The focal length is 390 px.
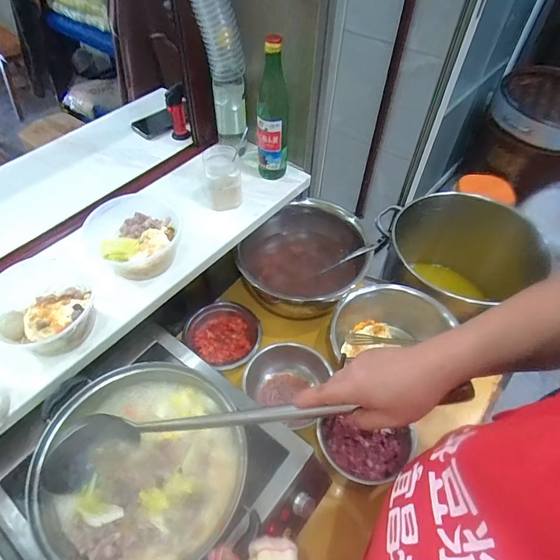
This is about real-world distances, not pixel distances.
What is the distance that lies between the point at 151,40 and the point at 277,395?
1.57m

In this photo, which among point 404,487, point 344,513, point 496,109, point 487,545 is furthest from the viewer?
point 496,109

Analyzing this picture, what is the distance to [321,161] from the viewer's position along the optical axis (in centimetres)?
201.0

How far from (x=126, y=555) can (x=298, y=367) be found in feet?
1.41

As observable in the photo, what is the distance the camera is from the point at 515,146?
1883 millimetres

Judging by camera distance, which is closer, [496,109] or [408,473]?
[408,473]

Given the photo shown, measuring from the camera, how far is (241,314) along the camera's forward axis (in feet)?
2.84

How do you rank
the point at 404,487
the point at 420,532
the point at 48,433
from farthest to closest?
the point at 48,433, the point at 404,487, the point at 420,532

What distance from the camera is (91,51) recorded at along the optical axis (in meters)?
2.31

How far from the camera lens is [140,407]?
1.832 feet

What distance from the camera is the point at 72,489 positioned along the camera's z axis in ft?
1.59

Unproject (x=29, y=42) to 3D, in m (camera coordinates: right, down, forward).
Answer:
(-1.436, -1.348, 2.238)

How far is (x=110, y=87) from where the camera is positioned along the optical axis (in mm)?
2285

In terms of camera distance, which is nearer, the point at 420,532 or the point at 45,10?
the point at 420,532

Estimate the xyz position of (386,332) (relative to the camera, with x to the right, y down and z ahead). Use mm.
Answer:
(231, 117, 860)

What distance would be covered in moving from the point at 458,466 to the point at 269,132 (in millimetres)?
660

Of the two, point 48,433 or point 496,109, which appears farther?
point 496,109

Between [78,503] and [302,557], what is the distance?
0.36 m

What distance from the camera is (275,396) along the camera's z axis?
2.540ft

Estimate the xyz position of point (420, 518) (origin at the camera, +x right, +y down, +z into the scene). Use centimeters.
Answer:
(11.8, 20.0, 32.2)

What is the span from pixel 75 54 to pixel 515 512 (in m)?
2.90

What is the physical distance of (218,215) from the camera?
817 millimetres

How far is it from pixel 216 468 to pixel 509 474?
15.01 inches
